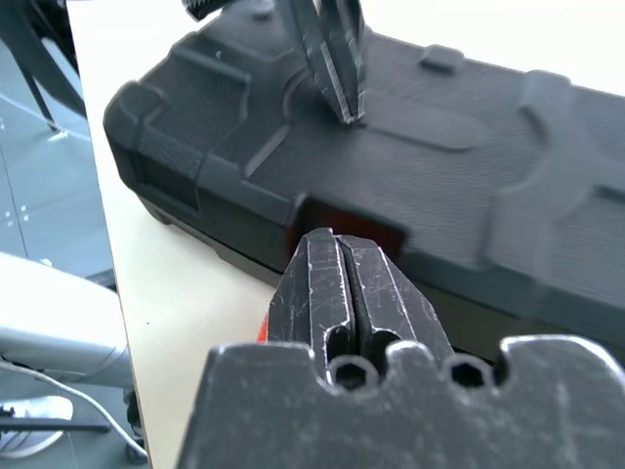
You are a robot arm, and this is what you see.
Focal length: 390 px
the spot at pixel (299, 204) distance from lens: 13.7 cm
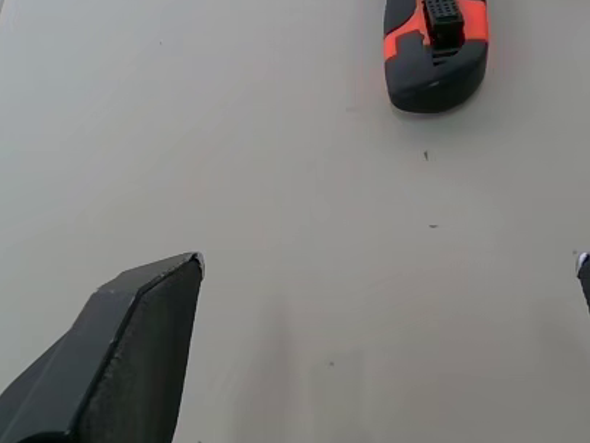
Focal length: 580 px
the spot at pixel (387, 51) distance from lens: 20.0 cm
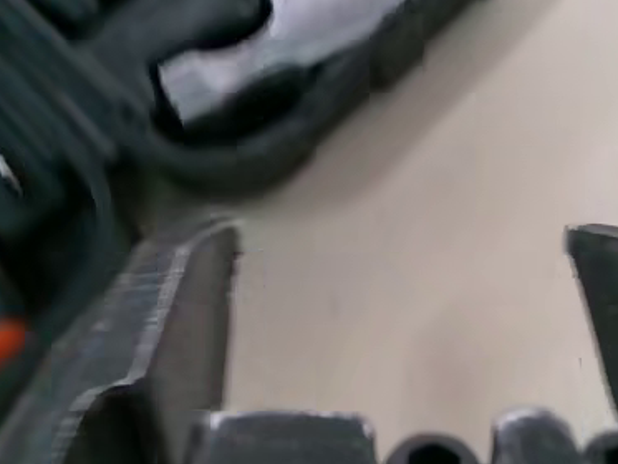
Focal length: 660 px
the spot at pixel (428, 158) distance from lens: 17.5 cm
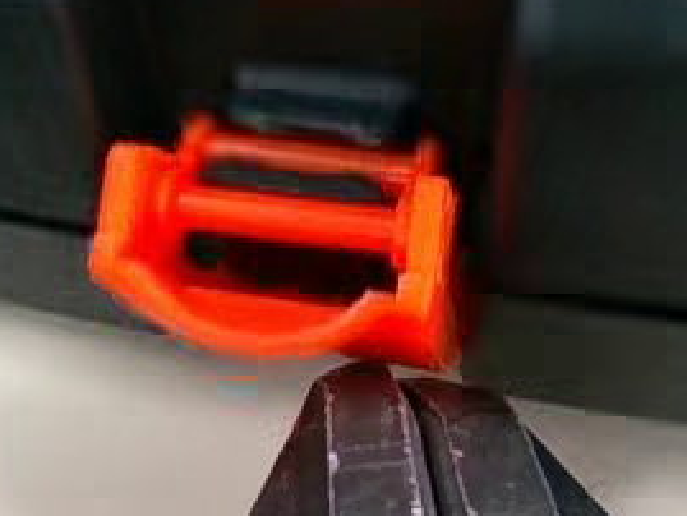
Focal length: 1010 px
the spot at pixel (111, 180) distance from lens: 8.2 cm
